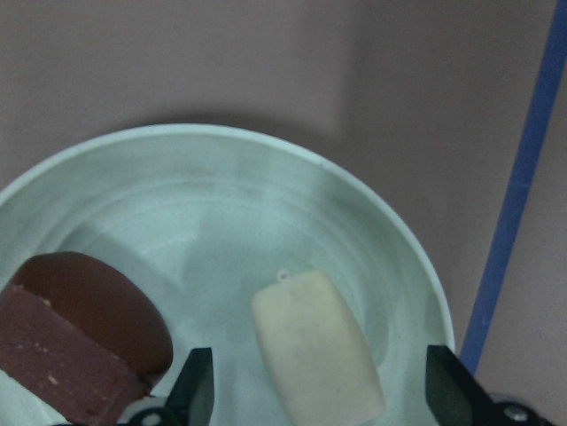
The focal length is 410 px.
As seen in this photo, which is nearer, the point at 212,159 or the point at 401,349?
the point at 212,159

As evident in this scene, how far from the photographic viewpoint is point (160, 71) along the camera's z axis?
15.6 cm

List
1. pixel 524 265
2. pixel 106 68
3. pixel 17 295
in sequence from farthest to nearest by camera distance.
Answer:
pixel 524 265 → pixel 106 68 → pixel 17 295

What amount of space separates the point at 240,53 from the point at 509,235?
0.447 ft

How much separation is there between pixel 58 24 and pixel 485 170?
0.176 m

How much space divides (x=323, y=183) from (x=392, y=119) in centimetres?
4.2

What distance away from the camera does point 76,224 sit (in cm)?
16.1

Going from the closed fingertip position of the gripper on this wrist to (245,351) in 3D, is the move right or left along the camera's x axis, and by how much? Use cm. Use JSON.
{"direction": "left", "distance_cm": 3.0}

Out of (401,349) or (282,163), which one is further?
(401,349)

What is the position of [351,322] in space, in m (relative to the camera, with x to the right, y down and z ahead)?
(0.026, 0.044, 0.164)

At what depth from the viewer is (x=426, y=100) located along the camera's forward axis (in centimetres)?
16.3

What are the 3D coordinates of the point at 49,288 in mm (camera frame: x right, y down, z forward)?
(-77, 25, 132)

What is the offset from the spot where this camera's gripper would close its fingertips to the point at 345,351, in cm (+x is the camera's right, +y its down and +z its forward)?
(1.1, -0.3, 0.1)

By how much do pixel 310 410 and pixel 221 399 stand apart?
0.046 m

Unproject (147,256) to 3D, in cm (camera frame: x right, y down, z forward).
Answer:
(-5.7, 1.8, 16.8)

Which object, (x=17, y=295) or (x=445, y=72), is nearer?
(x=17, y=295)

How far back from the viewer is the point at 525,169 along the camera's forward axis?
0.562 ft

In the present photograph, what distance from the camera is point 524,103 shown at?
0.165m

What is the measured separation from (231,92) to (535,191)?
0.437 feet

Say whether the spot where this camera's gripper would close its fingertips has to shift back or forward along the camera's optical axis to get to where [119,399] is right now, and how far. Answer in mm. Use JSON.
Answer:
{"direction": "back", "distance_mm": 25}

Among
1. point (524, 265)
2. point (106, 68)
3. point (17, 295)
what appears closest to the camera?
point (17, 295)

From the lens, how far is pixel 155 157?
5.83 inches

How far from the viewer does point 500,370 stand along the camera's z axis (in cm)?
19.3

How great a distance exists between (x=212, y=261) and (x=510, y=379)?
151 millimetres

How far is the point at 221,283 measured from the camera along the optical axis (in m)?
0.173

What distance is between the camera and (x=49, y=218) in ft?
0.509

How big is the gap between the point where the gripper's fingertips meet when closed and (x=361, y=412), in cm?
2.9
